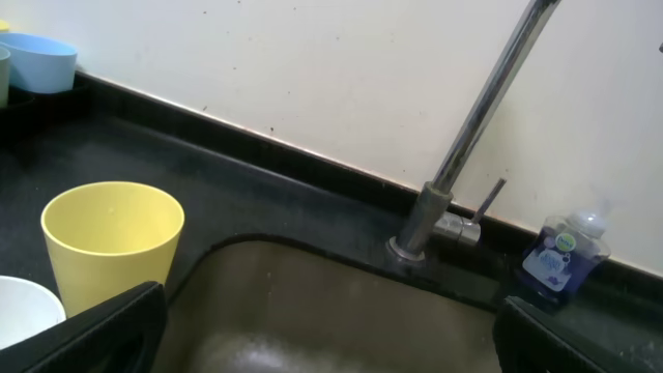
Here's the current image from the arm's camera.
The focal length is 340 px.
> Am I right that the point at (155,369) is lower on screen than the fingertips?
Yes.
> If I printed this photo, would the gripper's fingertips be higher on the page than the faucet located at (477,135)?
No.
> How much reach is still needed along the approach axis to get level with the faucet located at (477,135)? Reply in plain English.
0.282 m along the approach axis.
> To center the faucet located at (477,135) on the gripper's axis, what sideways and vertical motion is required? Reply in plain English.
The gripper should go 0.152 m to the right and 0.045 m down.
